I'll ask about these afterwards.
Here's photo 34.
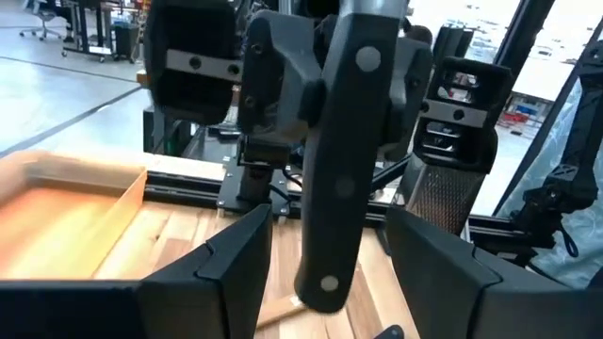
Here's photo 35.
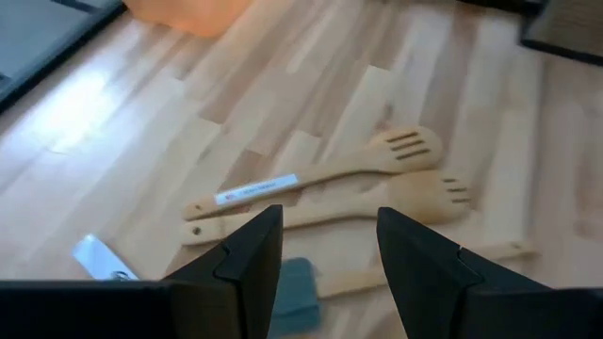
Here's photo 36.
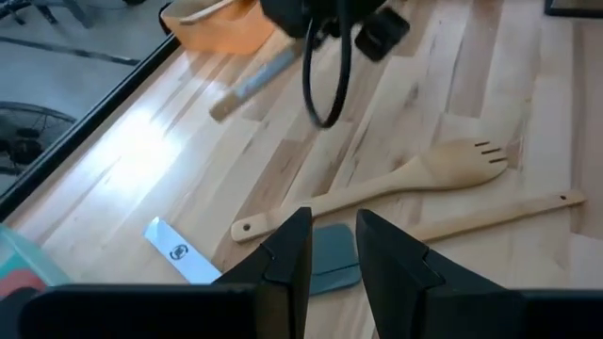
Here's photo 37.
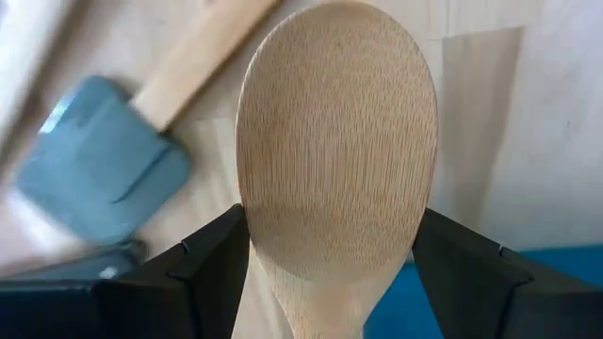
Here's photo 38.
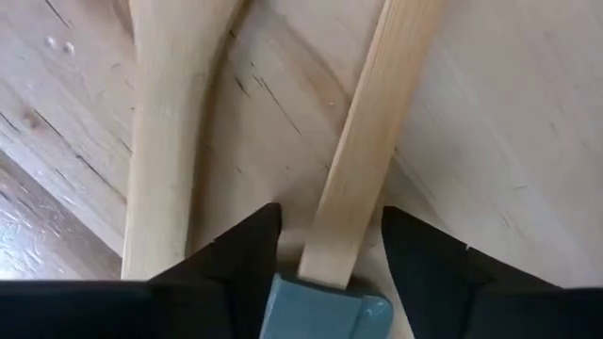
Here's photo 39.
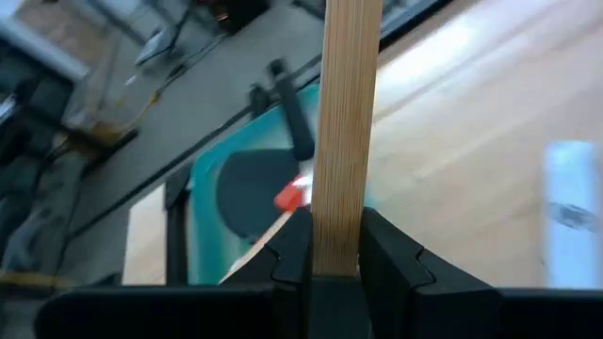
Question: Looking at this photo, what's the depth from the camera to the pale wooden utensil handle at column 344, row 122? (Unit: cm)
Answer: 9.1 cm.

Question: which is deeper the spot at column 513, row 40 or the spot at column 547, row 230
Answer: The spot at column 513, row 40.

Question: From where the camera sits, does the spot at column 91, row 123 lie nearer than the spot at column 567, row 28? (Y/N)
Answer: N.

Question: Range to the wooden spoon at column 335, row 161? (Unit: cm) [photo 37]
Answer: 8.5 cm.

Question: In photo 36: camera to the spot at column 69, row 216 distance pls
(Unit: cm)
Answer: 39.4 cm.

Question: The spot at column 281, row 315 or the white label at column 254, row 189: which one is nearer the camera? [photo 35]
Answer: The spot at column 281, row 315.

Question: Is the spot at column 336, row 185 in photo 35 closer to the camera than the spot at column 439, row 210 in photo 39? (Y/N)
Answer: N.

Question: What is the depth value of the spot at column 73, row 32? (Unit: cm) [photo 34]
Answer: 483.5 cm.

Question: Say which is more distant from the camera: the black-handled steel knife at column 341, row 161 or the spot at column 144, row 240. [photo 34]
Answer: The spot at column 144, row 240.

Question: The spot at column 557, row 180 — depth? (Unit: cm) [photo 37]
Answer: 13.6 cm.

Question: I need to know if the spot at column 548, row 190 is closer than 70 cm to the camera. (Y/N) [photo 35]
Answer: Y.

